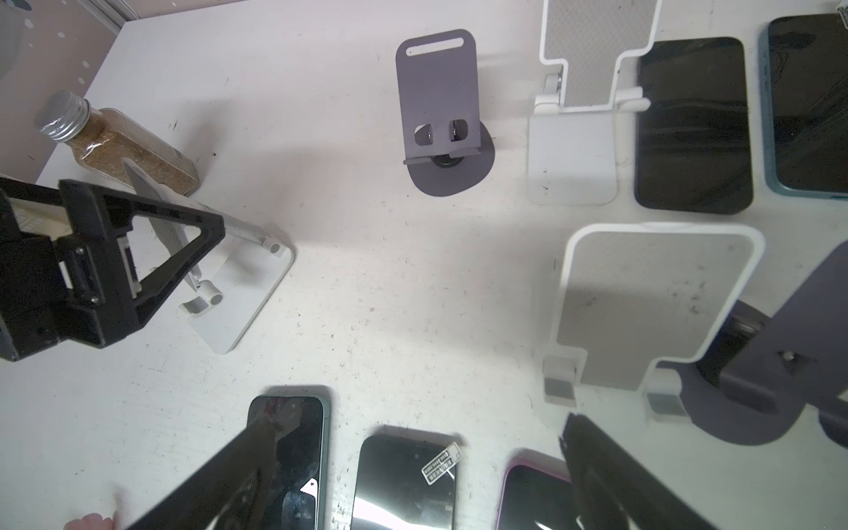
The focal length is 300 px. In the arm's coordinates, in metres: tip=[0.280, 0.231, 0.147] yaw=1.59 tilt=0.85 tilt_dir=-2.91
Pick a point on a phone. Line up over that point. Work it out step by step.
Phone: pixel (395, 501)
Where the gripper would land: (463, 400)
Error right in the image ≈ -0.050 m
Error up in the image ≈ -0.061 m
Image right, in the arm's axes = (cos(yaw), sin(yaw)) = (cos(1.59), sin(1.59)) = (-0.019, 1.000)
Image up, in the arm's axes = (-sin(yaw), cos(yaw)) = (-1.000, -0.019)
Move = error right × image right + error up × image up = -0.050 × (-0.019, 1.000) + (-0.061) × (-1.000, -0.019) = (0.062, -0.049) m
Goal = tip + move = (0.280, 0.231) + (0.062, -0.049) = (0.342, 0.182) m
Length of the move = √(0.062² + (-0.049)²) = 0.079 m
Lined up before moving (within 0.02 m)? 0.079 ≥ 0.02, so no
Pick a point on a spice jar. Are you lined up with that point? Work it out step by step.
Spice jar: pixel (101, 135)
Where the gripper would land: (463, 400)
Error right in the image ≈ -0.311 m
Error up in the image ≈ 0.213 m
Image right, in the arm's axes = (cos(yaw), sin(yaw)) = (cos(1.59), sin(1.59)) = (-0.019, 1.000)
Image up, in the arm's axes = (-sin(yaw), cos(yaw)) = (-1.000, -0.019)
Move = error right × image right + error up × image up = -0.311 × (-0.019, 1.000) + 0.213 × (-1.000, -0.019) = (-0.207, -0.315) m
Goal = tip + move = (0.280, 0.231) + (-0.207, -0.315) = (0.073, -0.084) m
Length of the move = √((-0.207)² + (-0.315)²) = 0.377 m
Lined up (within 0.02 m)? 0.377 ≥ 0.02, so no
